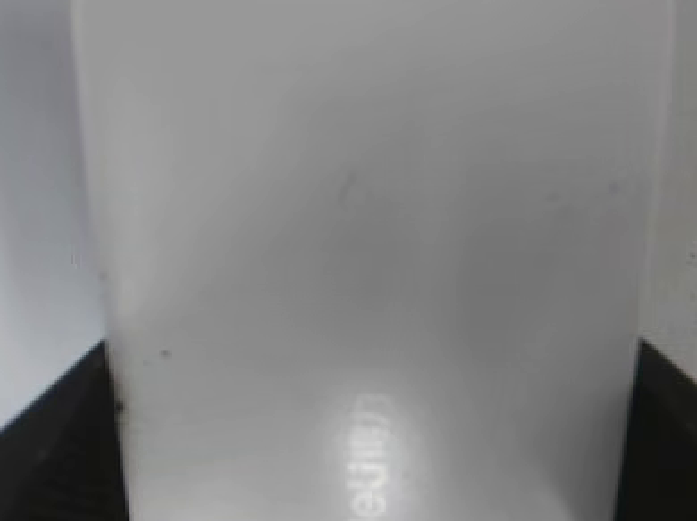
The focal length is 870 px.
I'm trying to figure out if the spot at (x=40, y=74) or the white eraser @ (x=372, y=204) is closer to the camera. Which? The white eraser @ (x=372, y=204) sits closer.
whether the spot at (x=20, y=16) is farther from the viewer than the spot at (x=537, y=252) yes
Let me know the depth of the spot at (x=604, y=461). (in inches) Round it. Approximately 4 inches.
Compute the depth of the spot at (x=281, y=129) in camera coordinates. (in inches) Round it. 4 inches.
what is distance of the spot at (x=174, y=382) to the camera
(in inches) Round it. The depth is 4 inches.
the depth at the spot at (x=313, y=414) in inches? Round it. 4 inches, roughly.
